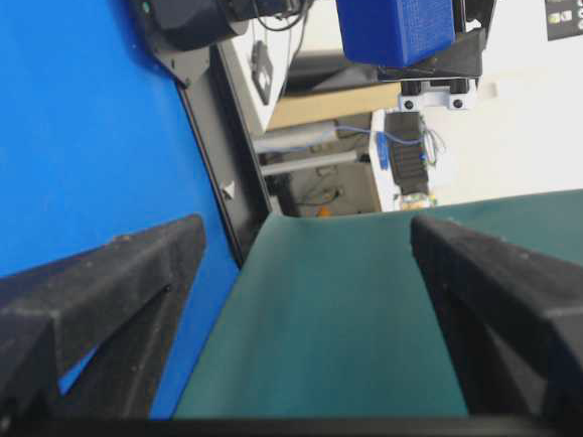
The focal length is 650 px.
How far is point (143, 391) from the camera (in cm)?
11.8
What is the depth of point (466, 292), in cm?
12.3
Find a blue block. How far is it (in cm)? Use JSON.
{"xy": [395, 9], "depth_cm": 28.4}
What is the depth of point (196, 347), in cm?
74.3
